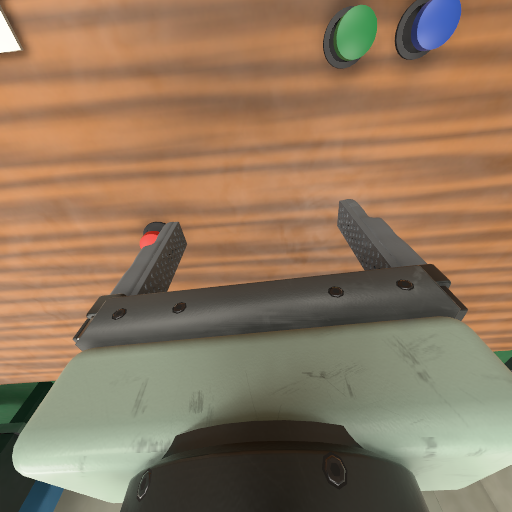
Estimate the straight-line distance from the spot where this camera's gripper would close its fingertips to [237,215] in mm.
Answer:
129

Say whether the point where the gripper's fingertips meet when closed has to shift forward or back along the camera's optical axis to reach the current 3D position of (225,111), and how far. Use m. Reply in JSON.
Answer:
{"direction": "forward", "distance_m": 0.058}

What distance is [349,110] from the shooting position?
22.1cm

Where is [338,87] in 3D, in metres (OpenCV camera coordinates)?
(0.077, -0.157, 0.211)

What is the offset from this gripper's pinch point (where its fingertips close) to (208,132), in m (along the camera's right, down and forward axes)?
(-0.050, -0.102, 0.068)

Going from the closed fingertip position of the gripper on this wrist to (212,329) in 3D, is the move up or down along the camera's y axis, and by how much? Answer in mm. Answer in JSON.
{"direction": "down", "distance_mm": 45}

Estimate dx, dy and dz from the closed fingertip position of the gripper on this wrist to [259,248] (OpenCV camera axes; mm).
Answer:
(3, 13, 153)

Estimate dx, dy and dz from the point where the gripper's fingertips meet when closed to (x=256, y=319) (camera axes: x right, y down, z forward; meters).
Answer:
(-0.002, 0.042, -0.096)

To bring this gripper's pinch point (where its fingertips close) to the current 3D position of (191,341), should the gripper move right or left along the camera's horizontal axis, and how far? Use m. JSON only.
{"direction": "left", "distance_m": 0.020}

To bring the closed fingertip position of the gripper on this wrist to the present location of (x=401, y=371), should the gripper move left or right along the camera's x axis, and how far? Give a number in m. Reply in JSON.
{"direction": "right", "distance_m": 0.029}

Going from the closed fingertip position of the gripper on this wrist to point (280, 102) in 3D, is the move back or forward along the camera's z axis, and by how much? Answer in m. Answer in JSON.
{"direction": "forward", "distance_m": 0.054}

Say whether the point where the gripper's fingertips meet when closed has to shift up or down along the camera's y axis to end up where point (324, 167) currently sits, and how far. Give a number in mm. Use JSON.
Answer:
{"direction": "up", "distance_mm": 75}

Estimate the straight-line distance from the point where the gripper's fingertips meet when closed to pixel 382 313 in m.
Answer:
0.112

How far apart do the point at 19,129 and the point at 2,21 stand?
0.084m

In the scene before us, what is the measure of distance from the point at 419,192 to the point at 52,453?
34.7 cm

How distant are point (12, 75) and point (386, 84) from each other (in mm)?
338

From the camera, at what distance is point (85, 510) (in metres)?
3.286

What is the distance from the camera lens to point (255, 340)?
0.060 m

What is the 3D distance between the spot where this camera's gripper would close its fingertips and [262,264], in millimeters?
173

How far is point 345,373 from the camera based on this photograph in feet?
0.165
